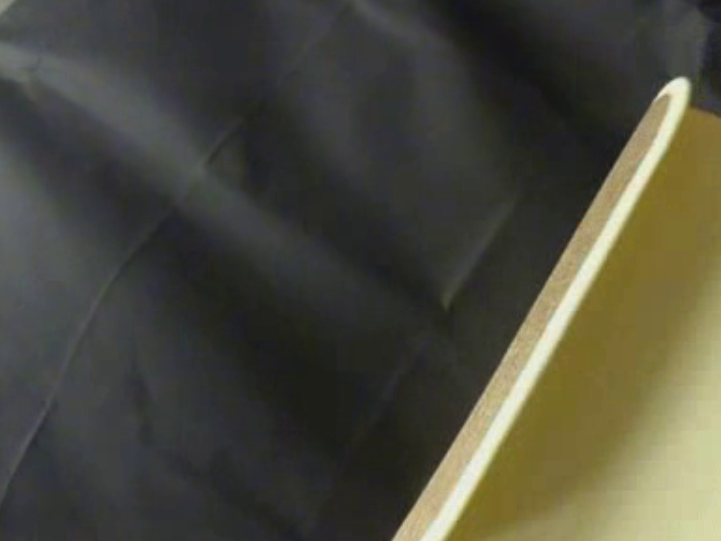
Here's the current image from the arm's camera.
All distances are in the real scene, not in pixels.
Q1. Determine the distance from point <521, 292> to point <229, 306>.
A1. 36.2 cm

Q2. Point <592, 96> is how far from the camera?
A2. 81.6 cm

Q3. Please tell me the depth of point <557, 143> as seen from the camera.
A3. 80.3 cm

Q4. What's the camera depth reading for point <688, 478>?
A4. 16.6 cm

Q5. What depth would a depth sensor at the camera report for point <229, 306>?
A5. 74.7 cm

Q6. So how far away from us is point <83, 478> in this picture?
A6. 68.7 cm

Q7. Distance of point <521, 292> from camera < 34 cm?
A7. No

Q8. How far is point <536, 29> located from point <592, 96>?
A8. 15.3 cm

